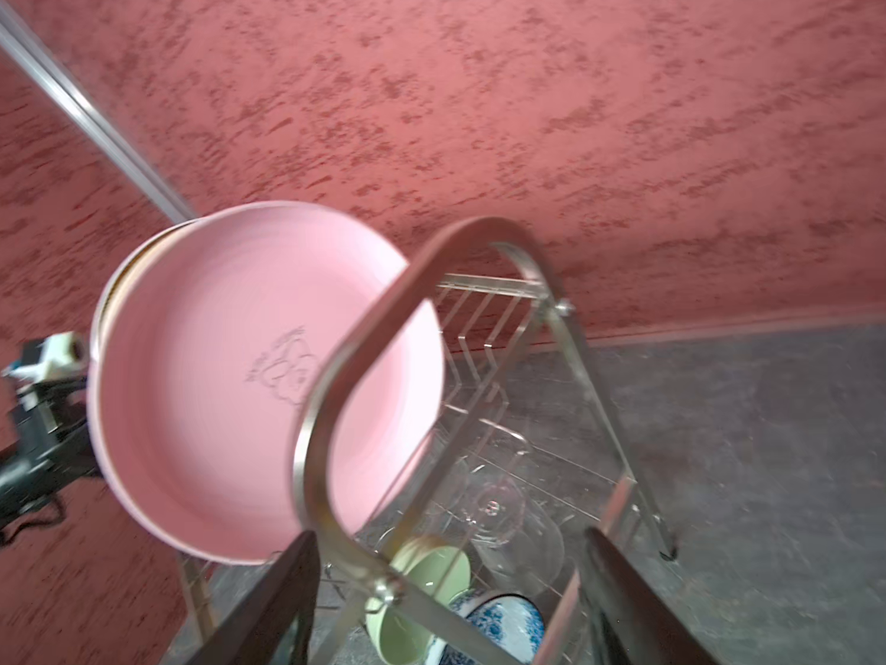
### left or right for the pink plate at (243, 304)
left

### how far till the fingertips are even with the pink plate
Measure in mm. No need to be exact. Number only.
157

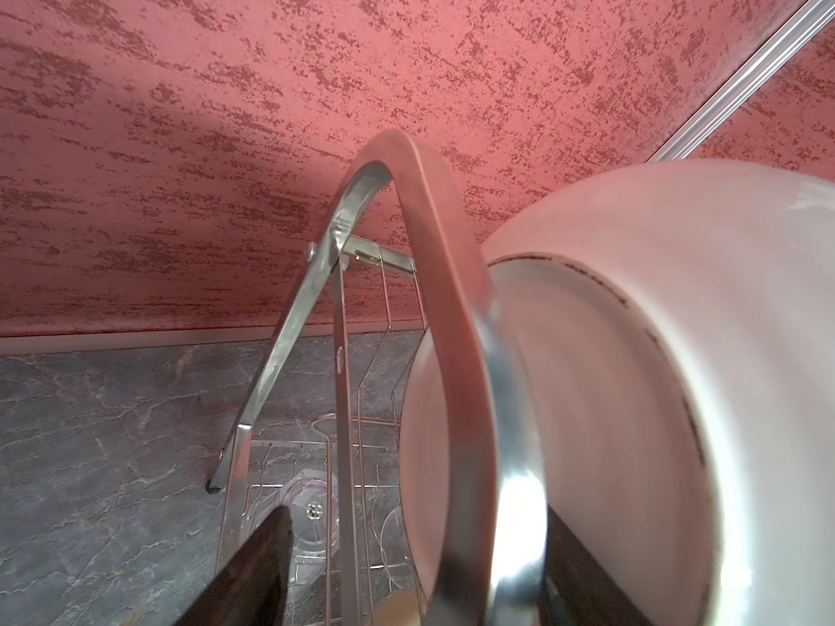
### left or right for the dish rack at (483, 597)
right

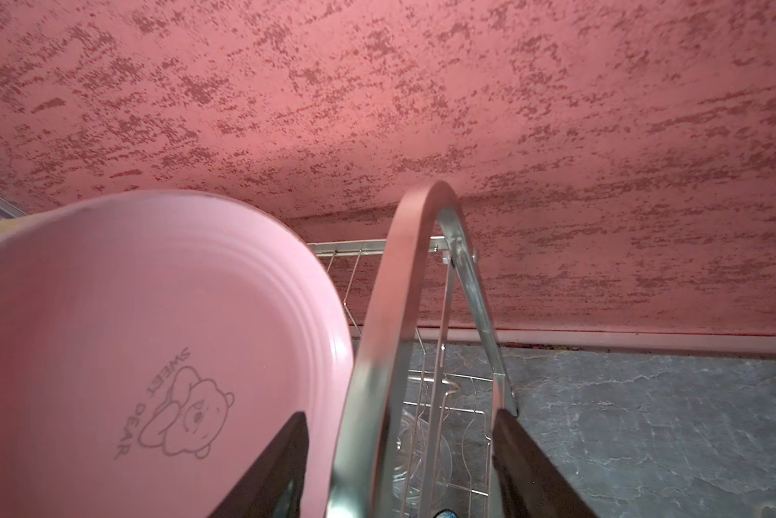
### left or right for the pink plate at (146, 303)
left

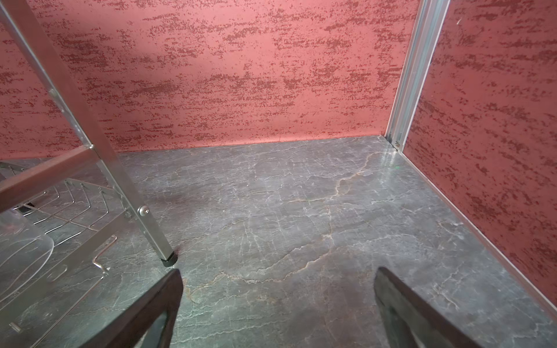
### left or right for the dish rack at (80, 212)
left

